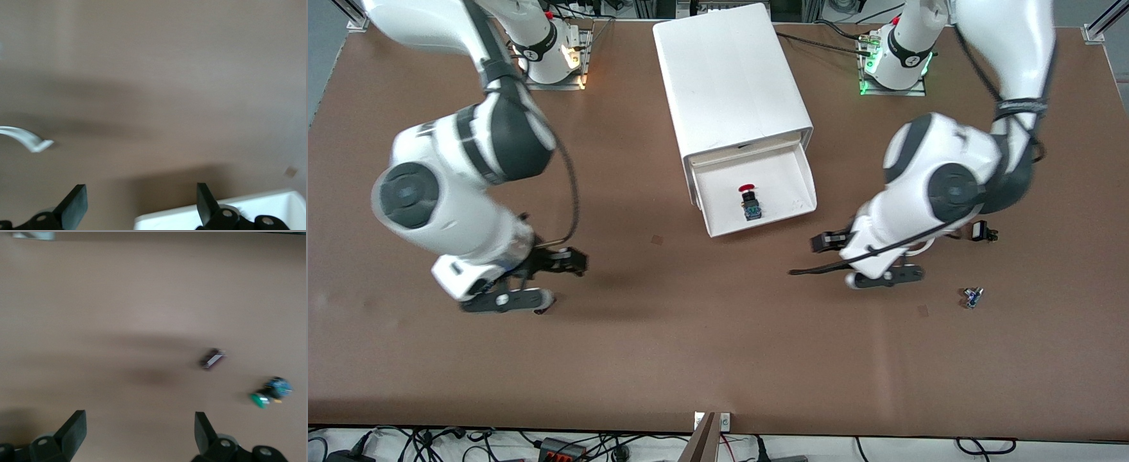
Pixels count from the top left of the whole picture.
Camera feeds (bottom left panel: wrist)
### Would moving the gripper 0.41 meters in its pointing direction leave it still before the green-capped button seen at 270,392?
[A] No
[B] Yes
[A] No

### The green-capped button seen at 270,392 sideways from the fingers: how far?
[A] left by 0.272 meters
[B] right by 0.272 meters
[B] right by 0.272 meters

